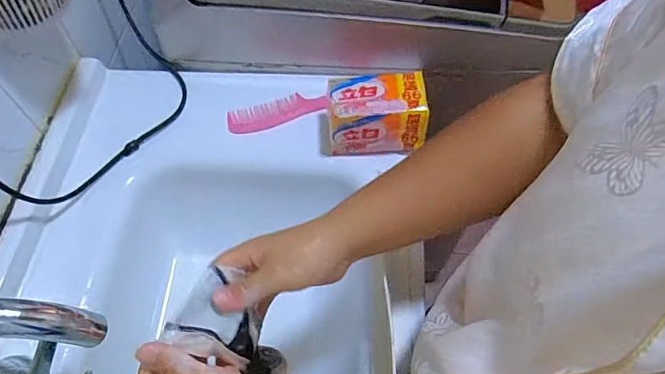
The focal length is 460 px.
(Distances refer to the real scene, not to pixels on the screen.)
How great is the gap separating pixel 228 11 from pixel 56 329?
1.517 feet

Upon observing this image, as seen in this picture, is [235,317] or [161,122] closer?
[235,317]

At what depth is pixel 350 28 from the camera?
619 mm

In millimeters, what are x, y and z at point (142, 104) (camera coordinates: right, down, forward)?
(-272, -117, 649)

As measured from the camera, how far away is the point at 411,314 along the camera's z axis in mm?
492

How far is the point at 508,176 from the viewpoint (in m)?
0.344

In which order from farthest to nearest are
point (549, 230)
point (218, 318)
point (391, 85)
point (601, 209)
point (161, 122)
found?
point (161, 122) → point (391, 85) → point (218, 318) → point (549, 230) → point (601, 209)

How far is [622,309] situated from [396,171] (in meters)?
0.185

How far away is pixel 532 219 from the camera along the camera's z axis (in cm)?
29.1

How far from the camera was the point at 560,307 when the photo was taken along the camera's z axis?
24.8cm

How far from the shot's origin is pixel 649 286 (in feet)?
0.679

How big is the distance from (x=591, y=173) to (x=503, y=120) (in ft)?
0.363

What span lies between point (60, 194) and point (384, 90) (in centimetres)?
41.7

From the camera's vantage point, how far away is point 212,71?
2.229 ft

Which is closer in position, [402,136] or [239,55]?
[402,136]

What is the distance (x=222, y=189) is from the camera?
627mm

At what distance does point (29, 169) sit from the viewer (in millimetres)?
557

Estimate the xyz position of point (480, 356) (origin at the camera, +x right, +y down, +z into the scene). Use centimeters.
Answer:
(9.9, 11.4, 31.5)

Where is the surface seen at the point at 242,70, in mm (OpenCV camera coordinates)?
(-133, -168, 676)

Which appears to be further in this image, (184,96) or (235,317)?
(184,96)

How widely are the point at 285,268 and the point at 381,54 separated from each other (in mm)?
402

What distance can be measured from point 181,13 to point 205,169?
0.208 m

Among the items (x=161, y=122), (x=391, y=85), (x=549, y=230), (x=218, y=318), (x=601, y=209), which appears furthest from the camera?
(x=161, y=122)
